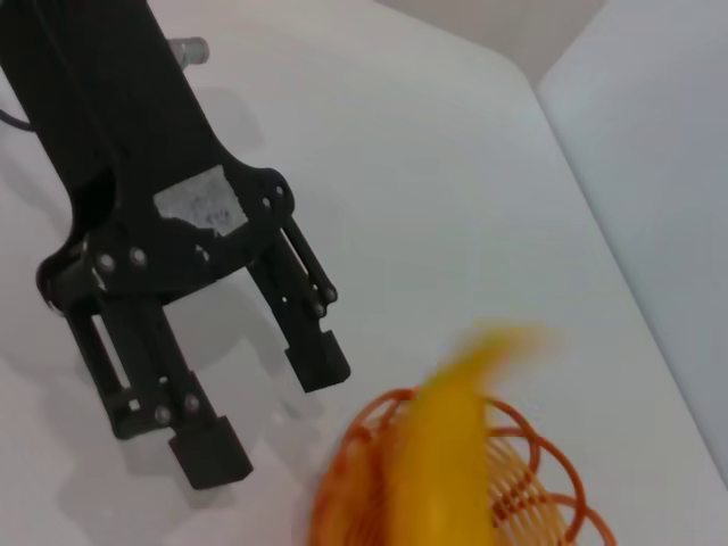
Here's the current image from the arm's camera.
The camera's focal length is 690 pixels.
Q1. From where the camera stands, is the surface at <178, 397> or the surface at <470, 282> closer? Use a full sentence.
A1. Between the surface at <178, 397> and the surface at <470, 282>, the one more in the foreground is the surface at <178, 397>.

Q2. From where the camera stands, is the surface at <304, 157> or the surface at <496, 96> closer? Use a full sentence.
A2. Between the surface at <304, 157> and the surface at <496, 96>, the one more in the foreground is the surface at <304, 157>.

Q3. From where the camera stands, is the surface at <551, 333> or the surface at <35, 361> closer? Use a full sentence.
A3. Between the surface at <551, 333> and the surface at <35, 361>, the one more in the foreground is the surface at <35, 361>.

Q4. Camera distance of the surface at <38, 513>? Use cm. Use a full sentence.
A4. The z-distance from the camera to the surface at <38, 513> is 21.3 centimetres.

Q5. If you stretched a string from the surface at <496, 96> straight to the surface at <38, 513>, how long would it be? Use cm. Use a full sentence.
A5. Measured point to point, the surface at <496, 96> and the surface at <38, 513> are 44.1 centimetres apart.

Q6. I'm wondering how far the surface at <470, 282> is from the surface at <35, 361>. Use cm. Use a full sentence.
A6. The segment joining the surface at <35, 361> and the surface at <470, 282> has a length of 22.4 centimetres.

